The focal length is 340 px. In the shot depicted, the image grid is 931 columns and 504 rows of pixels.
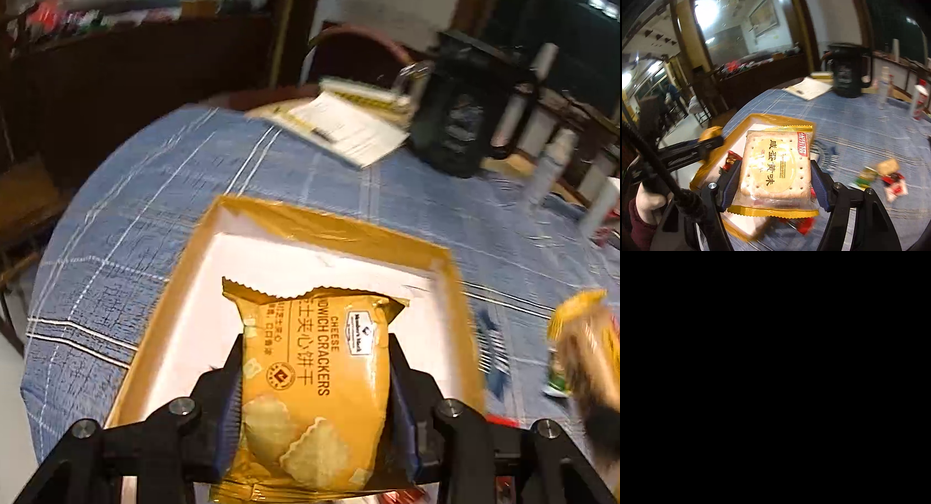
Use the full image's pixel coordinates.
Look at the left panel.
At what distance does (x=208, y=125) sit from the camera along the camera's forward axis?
499mm

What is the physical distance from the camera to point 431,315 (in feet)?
0.982

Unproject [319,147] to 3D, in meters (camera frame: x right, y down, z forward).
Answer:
(0.013, -0.154, 0.485)

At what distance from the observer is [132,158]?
1.389 ft

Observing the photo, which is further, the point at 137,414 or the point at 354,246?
the point at 354,246

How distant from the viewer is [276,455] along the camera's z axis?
8.6 centimetres

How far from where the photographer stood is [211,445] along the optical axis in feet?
0.219

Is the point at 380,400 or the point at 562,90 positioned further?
the point at 562,90

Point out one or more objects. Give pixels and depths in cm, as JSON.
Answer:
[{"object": "gold-rimmed tray", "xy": [334, 225], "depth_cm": 31.3}, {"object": "gold packet", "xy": [313, 391], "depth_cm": 8.9}, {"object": "table", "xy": [142, 247], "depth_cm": 28.8}, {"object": "black kettle", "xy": [466, 115], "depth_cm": 46.2}]

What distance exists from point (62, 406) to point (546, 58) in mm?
1859

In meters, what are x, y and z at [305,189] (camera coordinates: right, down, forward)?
(-0.006, -0.076, 0.404)

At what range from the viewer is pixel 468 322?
0.251m

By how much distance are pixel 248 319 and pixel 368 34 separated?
5.987 feet

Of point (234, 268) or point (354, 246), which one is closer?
point (234, 268)

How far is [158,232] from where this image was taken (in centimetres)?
30.5

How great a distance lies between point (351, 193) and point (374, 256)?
0.122m

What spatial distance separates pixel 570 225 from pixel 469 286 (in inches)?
16.50

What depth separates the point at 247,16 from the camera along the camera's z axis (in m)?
1.223
